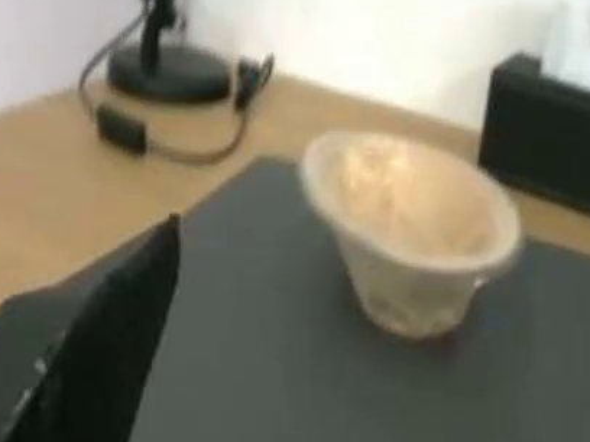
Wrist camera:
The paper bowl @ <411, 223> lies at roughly 567 millimetres from the camera.
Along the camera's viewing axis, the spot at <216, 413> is 406 millimetres out.
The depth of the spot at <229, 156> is 736 millimetres.
